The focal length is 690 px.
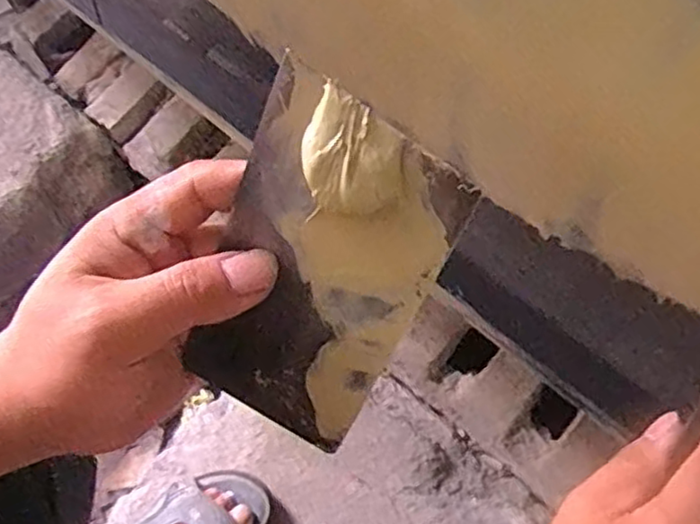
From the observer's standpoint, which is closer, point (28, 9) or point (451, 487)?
point (451, 487)

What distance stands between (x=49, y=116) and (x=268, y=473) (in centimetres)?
58.2

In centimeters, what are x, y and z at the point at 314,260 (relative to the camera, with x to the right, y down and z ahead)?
(-1.2, 0.0, 23.9)

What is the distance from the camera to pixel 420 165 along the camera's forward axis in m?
0.212

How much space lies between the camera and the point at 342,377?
0.254 m

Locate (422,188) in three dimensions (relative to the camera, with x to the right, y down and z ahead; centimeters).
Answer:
(2.2, -2.3, 21.4)

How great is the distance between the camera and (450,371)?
84.5 cm

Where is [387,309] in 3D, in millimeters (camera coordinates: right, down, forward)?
(13, 16, 235)

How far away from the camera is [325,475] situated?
749 mm

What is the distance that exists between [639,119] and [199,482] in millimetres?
616

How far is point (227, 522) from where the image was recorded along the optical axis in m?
0.692

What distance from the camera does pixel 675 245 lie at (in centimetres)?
27.6

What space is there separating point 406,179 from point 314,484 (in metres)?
0.596

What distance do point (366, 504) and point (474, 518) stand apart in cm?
11.5

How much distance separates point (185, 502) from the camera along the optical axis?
2.279 ft

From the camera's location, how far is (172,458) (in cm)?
80.0

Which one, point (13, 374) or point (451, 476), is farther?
point (451, 476)

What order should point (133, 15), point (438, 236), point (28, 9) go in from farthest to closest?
1. point (28, 9)
2. point (133, 15)
3. point (438, 236)

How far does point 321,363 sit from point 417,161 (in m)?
0.087

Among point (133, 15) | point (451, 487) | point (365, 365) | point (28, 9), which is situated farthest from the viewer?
point (28, 9)

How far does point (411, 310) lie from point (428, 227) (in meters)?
0.030

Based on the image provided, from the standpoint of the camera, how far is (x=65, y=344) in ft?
0.708

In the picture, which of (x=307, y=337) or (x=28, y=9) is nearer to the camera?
(x=307, y=337)
